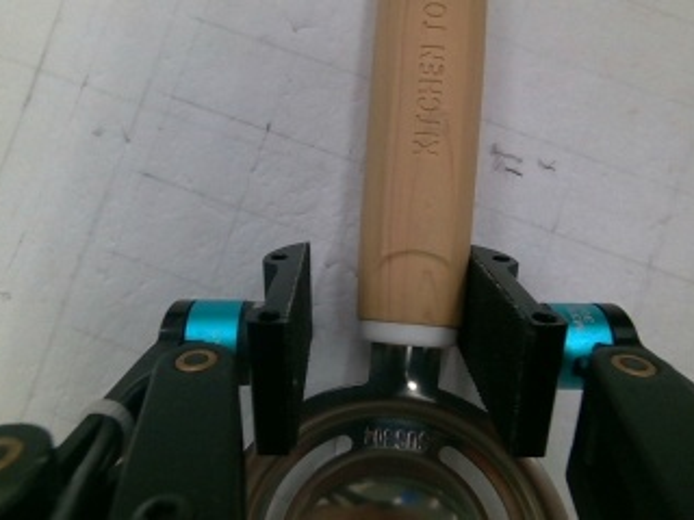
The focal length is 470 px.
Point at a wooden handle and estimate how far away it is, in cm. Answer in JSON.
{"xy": [428, 55], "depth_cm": 9.3}
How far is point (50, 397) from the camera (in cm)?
10.7
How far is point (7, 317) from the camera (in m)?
0.108
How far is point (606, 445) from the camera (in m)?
0.061
